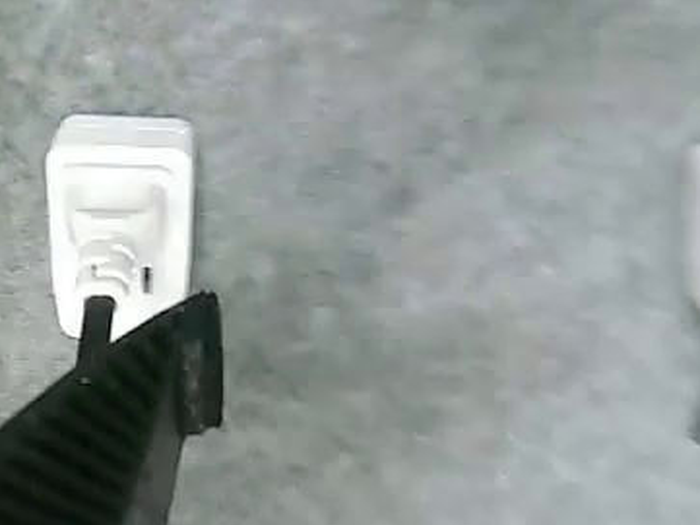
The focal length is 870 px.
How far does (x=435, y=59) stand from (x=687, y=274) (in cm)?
10.1

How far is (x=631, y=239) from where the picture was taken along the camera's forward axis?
0.236 meters

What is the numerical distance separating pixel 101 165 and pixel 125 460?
9.6cm

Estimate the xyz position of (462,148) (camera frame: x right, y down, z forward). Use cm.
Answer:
(2.7, -2.8, 21.1)

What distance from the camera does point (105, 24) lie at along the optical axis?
0.177 m

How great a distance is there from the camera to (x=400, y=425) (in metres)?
0.257

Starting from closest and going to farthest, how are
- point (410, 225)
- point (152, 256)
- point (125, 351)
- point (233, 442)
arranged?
point (125, 351) < point (152, 256) < point (410, 225) < point (233, 442)

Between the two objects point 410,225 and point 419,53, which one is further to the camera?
point 410,225

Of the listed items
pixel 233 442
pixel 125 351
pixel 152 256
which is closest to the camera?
pixel 125 351

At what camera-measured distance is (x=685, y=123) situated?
0.719 feet

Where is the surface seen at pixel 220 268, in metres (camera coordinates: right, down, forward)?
(-0.032, 0.001, 0.216)

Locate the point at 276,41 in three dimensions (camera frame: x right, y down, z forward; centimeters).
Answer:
(-1.6, -4.8, 18.7)

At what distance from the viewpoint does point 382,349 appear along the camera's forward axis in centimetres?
24.1

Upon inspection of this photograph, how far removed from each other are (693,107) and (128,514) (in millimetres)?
177

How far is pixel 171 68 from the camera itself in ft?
0.608

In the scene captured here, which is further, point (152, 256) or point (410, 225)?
point (410, 225)

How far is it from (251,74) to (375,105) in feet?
0.099

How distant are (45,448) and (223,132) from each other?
0.373 ft

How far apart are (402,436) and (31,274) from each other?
0.116 m

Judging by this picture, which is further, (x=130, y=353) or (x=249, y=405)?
(x=249, y=405)

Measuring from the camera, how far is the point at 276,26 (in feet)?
0.606

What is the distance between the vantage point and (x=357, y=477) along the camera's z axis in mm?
265

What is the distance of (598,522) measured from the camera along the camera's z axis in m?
0.298
